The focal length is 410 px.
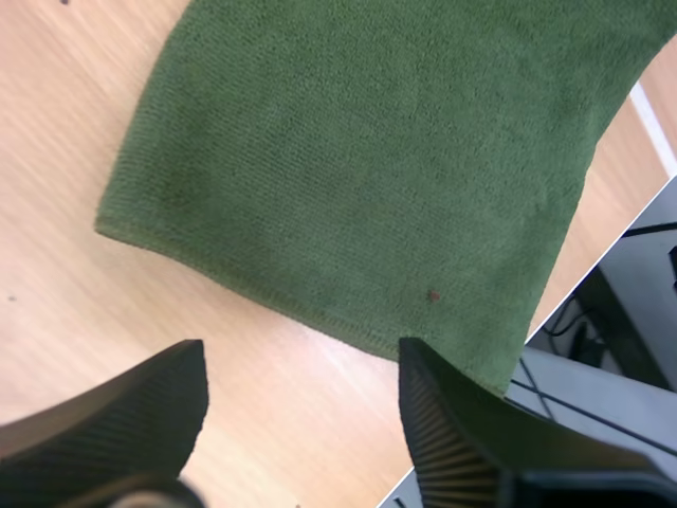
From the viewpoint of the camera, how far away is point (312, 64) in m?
0.166

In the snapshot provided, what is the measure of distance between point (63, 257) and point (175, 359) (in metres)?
0.085

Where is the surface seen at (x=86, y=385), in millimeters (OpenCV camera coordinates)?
(-98, 51, 154)

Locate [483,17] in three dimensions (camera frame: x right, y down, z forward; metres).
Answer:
(0.066, -0.112, 0.195)

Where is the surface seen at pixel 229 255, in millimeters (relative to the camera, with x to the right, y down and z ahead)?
(-44, 2, 155)

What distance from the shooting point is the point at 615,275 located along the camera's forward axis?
41.55 inches

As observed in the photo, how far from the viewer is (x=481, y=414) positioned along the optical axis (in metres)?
0.070

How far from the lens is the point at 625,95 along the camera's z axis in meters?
0.223

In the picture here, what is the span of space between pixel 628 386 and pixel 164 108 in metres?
0.756

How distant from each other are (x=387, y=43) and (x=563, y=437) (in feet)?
0.550

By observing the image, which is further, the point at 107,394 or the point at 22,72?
the point at 22,72

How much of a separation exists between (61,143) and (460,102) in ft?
0.543

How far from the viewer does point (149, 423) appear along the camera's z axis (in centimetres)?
8.6

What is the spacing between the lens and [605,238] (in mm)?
247

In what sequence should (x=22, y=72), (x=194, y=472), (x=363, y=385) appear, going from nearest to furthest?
(x=22, y=72), (x=194, y=472), (x=363, y=385)

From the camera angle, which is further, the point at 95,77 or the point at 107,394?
the point at 95,77

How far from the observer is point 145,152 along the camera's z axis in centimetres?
14.4

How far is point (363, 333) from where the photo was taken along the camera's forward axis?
0.177 m

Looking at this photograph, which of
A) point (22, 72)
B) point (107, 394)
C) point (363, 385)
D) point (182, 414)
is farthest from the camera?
point (363, 385)

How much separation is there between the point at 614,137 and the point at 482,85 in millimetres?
111

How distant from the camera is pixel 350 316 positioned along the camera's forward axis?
6.88 inches

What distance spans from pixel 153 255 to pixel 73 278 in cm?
2.9

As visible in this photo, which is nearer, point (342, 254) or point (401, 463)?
point (342, 254)
